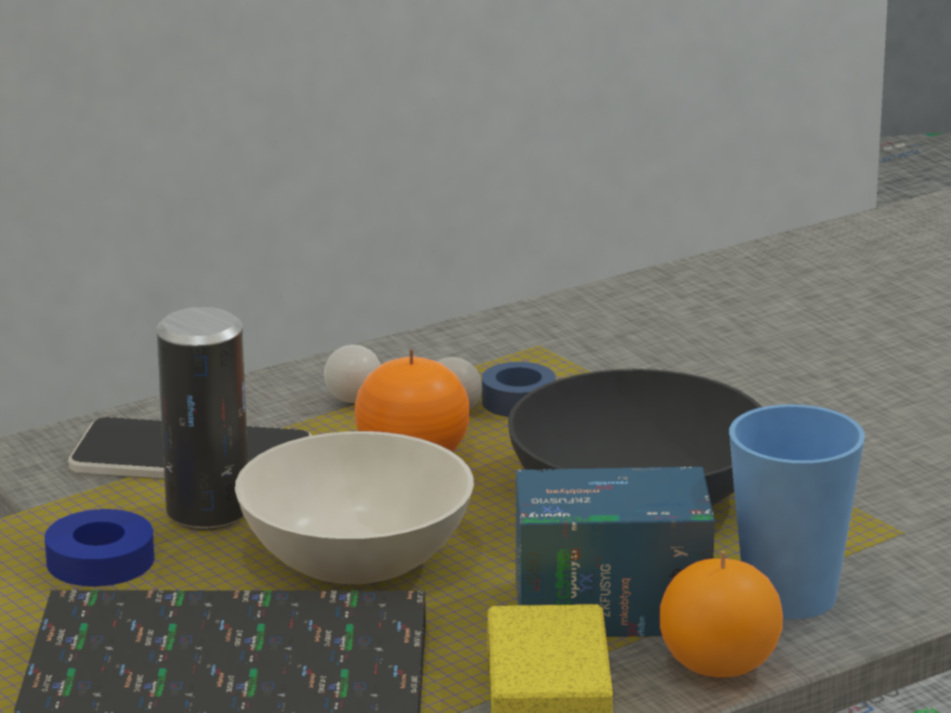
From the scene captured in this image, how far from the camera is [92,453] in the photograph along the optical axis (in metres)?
1.92

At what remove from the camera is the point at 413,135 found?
2345 millimetres

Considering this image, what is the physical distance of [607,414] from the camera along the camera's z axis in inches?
76.00

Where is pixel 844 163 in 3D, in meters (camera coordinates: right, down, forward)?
(0.331, -0.173, 2.618)

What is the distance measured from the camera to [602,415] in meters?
1.93

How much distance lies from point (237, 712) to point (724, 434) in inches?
17.89

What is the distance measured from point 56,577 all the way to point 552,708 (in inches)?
14.19

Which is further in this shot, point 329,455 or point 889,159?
point 889,159

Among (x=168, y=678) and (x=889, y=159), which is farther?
(x=889, y=159)

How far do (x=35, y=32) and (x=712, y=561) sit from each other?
740 millimetres

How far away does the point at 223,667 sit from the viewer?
1.63 metres

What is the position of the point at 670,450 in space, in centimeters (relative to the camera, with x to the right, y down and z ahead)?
(12.8, 6.2, 191.7)

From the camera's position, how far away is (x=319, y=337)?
2.36 meters

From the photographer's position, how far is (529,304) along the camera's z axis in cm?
216.4

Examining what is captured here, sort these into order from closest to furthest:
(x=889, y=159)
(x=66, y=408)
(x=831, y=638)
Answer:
(x=831, y=638) < (x=66, y=408) < (x=889, y=159)

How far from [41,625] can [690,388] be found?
483mm

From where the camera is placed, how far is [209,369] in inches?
70.31
